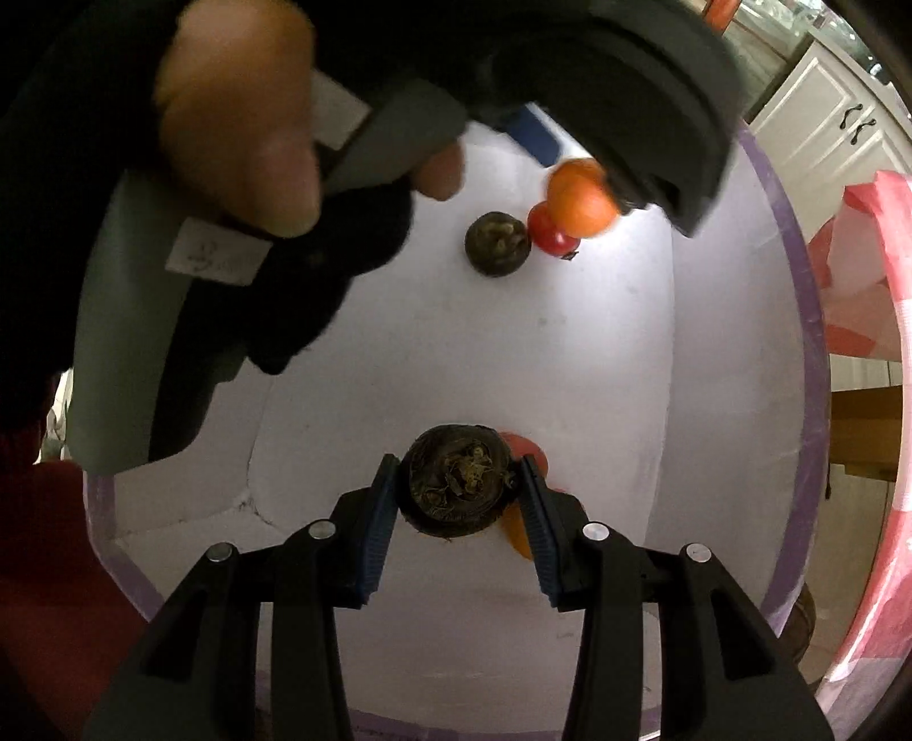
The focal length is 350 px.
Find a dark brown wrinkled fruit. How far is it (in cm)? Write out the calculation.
Pixel: (454, 487)
Edges: (448, 425), (460, 535)
Apparent span = √((460 − 448)² + (535 − 425)²) = 111 px
Real span ≈ 3.7 cm
Depth = focal length × real span / apparent span = 350 × 3.7 / 111 = 11.7 cm
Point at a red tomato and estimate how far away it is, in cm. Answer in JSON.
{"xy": [546, 235], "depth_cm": 19.1}
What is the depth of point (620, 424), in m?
0.191
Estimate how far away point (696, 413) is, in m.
0.166
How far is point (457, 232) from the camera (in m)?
0.210
